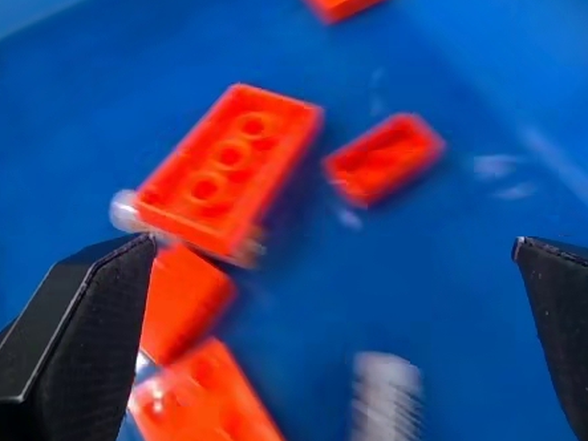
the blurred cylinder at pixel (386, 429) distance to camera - 0.125 m
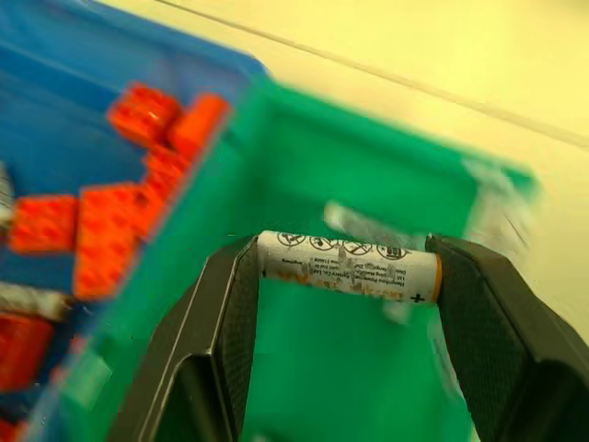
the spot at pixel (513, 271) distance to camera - 0.069 m
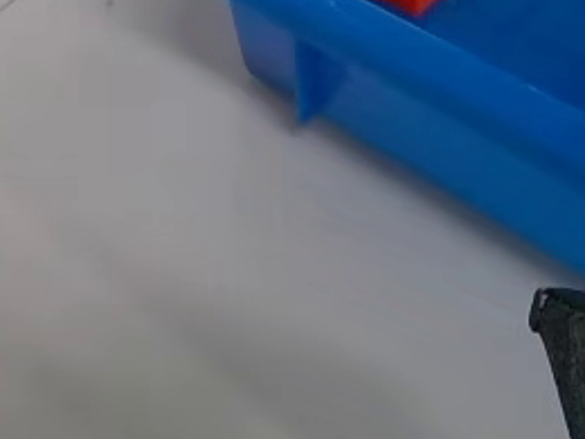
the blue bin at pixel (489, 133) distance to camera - 0.186 m
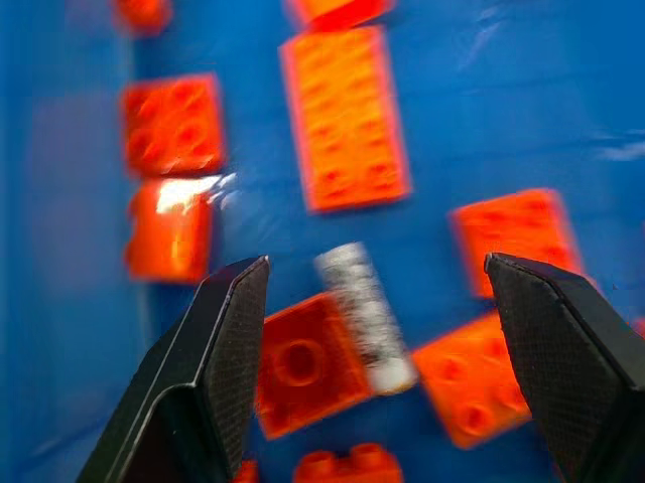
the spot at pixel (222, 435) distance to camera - 0.065 m
